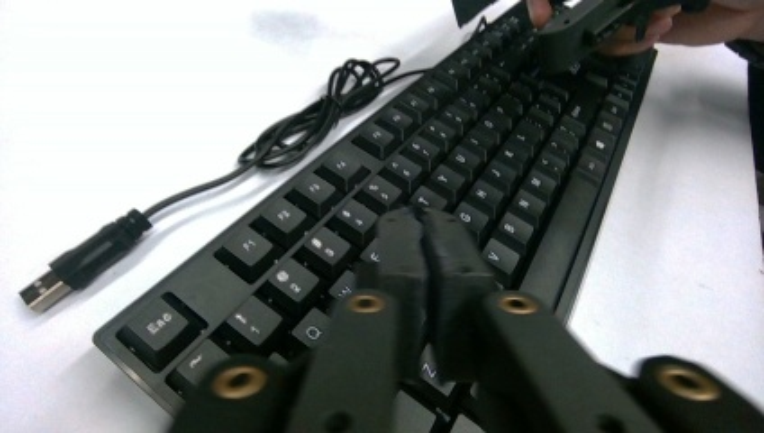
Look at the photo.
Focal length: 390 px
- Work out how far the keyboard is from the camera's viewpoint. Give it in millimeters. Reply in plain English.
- Close to 209mm.
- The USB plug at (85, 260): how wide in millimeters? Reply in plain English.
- Roughly 13mm.
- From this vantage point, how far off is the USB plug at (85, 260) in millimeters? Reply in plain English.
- Close to 143mm.
